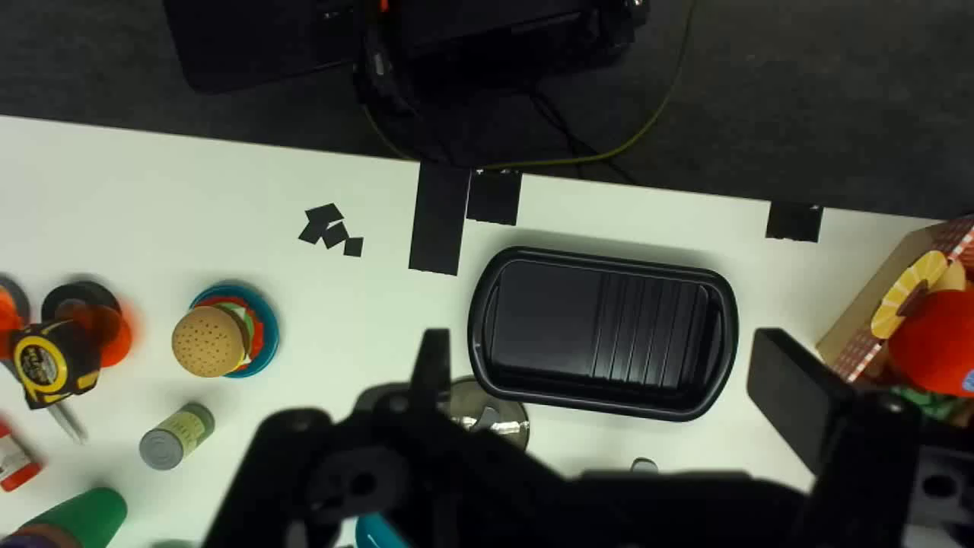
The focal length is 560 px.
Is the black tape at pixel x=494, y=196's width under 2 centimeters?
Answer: nope
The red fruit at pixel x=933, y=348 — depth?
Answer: Close to 45.5 centimeters.
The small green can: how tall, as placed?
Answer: It stands 6.1 centimeters high.
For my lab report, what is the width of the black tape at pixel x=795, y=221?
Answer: Just about 3.5 centimeters.
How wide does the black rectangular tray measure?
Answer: Around 14.9 centimeters across.
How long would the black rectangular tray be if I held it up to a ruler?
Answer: Around 25.6 centimeters, longest side.
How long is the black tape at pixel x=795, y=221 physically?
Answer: Roughly 5.0 centimeters at its longest.
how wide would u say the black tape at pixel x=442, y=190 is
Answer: Looks like 4.9 centimeters.
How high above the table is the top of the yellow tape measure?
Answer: Its top is 10.1 centimeters up.
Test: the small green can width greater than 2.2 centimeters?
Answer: yep
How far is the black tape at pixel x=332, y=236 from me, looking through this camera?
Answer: Close to 55.8 centimeters.
